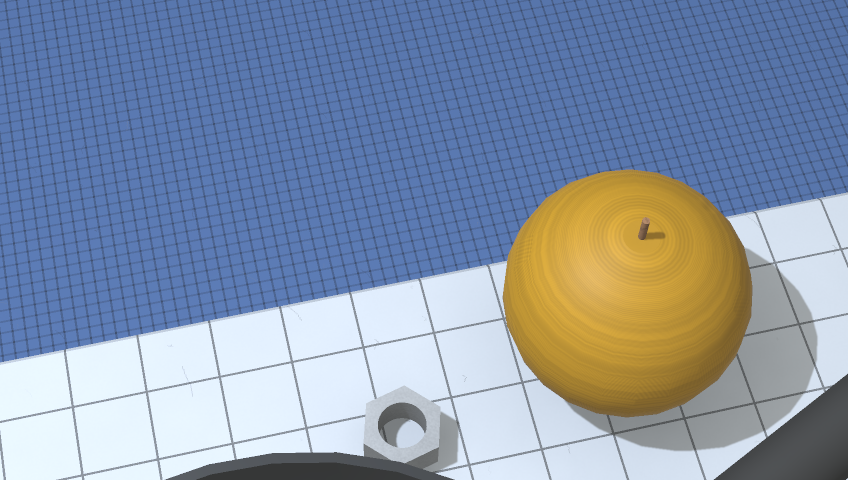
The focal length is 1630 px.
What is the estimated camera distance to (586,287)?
520 mm

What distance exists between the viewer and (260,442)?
56.9 centimetres

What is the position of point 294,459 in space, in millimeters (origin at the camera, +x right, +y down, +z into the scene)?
(-35, 60, 443)

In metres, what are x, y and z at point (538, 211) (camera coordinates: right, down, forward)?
(0.038, -0.010, 0.549)

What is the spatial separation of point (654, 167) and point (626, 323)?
1026mm

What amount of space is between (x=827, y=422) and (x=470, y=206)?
107.0 centimetres

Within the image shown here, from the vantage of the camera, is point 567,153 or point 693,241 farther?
point 567,153

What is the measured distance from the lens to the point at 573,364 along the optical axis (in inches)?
20.76

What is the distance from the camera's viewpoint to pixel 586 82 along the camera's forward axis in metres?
1.572

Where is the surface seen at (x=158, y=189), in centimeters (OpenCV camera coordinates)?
(-24.4, -4.7, 150.5)

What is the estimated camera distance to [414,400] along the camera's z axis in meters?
0.563

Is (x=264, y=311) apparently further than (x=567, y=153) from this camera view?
No

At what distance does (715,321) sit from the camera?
1.718 ft

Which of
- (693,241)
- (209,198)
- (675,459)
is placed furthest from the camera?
(209,198)

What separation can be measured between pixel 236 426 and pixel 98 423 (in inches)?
1.90

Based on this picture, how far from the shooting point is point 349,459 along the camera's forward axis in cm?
44.4

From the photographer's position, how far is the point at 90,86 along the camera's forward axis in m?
1.560

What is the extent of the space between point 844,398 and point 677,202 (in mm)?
113

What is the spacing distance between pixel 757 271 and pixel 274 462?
0.236 metres

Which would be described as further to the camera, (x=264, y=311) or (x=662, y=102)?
(x=662, y=102)

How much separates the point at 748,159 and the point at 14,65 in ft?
2.313

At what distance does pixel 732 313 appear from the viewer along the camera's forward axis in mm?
529

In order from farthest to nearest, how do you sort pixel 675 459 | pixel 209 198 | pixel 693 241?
pixel 209 198 > pixel 675 459 > pixel 693 241
